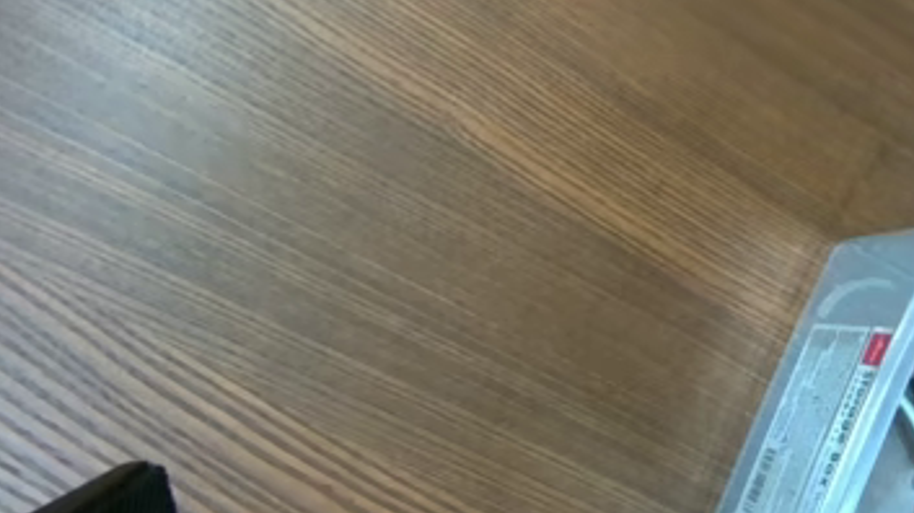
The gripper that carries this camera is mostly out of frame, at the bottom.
State whether the white rectangular paper label at column 842, row 356 appears left or right of the gripper.
A: right
B: left
A
how much further forward from fingertips to the white rectangular paper label at column 842, row 356
A: 17.7 cm
B: 50.0 cm
C: 29.7 cm
A
